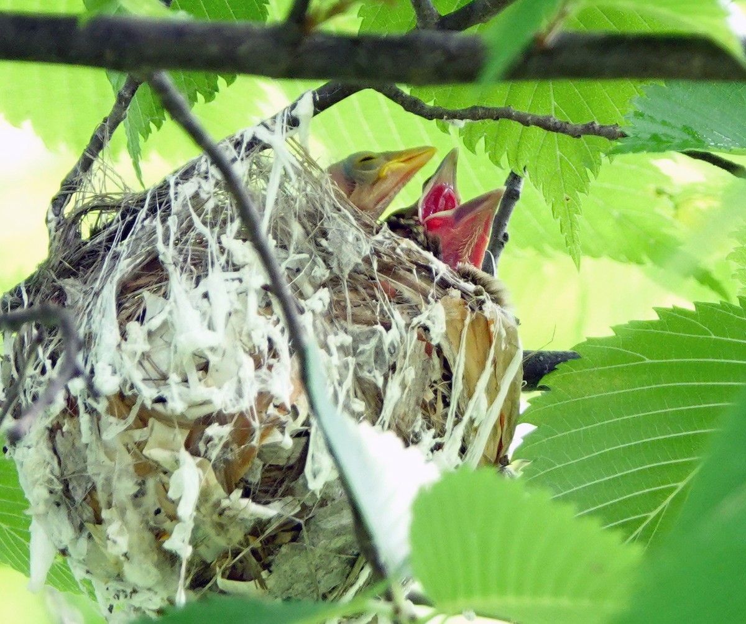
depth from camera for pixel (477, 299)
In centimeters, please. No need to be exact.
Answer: 18 cm
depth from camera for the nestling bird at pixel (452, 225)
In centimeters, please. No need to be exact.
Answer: 22 cm
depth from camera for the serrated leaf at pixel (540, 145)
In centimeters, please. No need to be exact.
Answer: 21 cm
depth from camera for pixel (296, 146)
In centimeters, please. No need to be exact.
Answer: 18 cm
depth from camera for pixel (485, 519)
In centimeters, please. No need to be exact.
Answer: 11 cm
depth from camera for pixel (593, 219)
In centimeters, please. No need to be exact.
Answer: 26 cm
